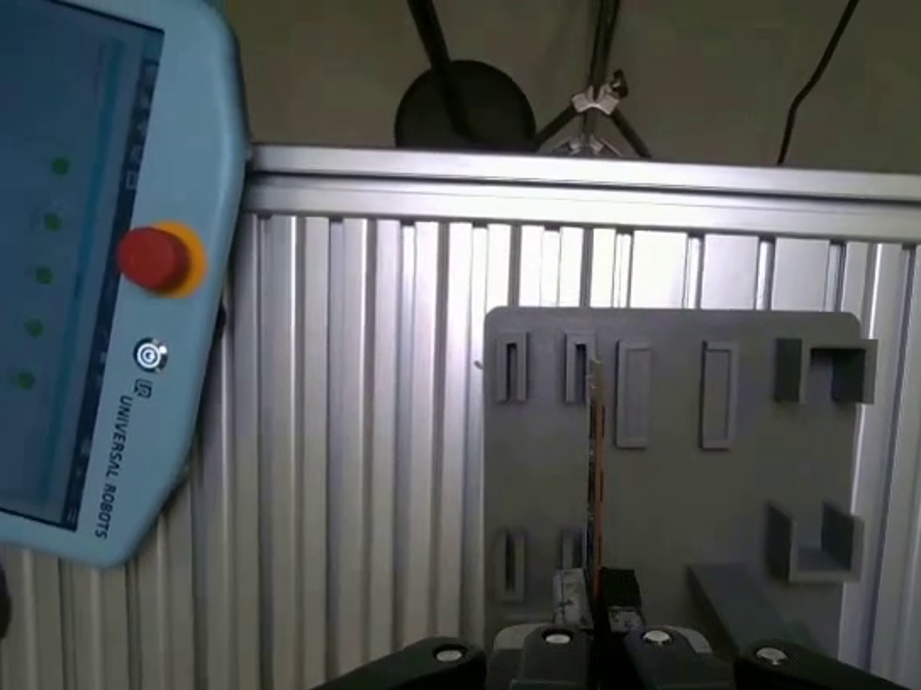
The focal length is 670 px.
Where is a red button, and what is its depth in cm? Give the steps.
Position in the image: (153, 255)
Edge pixels: (140, 285), (166, 232)
Apparent span = sqrt((166 - 140)^2 + (285 - 232)^2) = 59 px
Physical span: about 2.8 cm
Depth = focal length * physical span / apparent span = 670 * 2.8 / 59 = 31.8 cm
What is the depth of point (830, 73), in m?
1.108
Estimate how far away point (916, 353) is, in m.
0.376
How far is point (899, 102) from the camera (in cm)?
111.4
